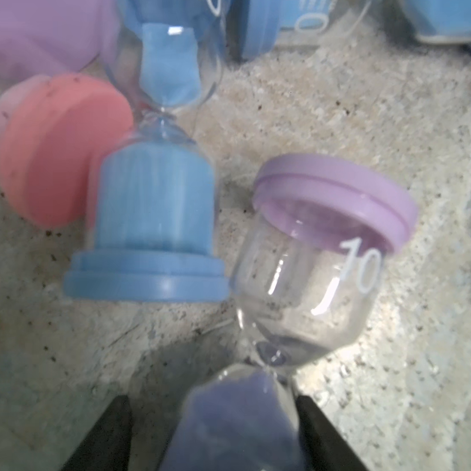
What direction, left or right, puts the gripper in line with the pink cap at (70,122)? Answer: left
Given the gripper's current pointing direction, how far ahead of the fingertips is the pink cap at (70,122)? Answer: 1.4 centimeters
